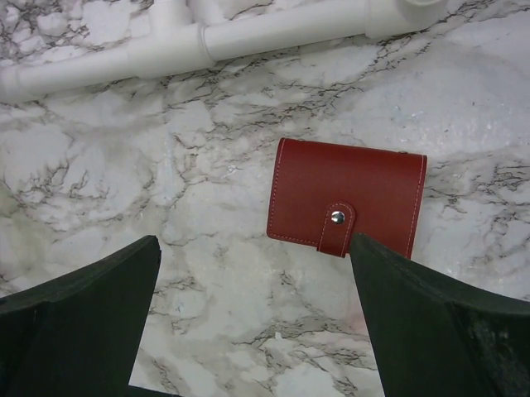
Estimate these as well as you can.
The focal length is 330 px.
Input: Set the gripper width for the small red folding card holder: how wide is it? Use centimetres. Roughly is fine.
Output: 10
